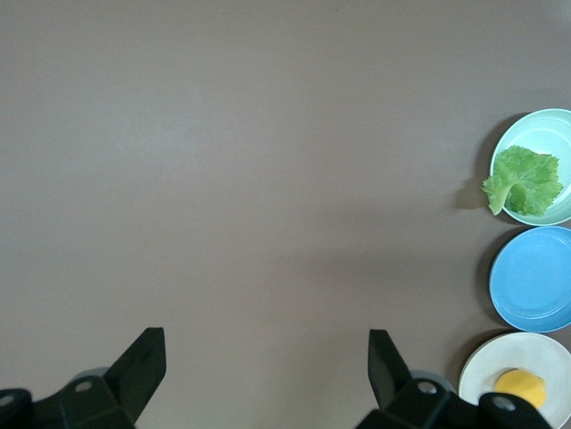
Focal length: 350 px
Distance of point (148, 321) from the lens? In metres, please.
0.638 m

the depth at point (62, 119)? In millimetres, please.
587 mm

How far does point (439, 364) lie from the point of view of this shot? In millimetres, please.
661 mm

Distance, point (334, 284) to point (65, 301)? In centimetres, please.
49.4 cm

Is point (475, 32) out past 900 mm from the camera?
No

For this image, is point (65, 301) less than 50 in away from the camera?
Yes

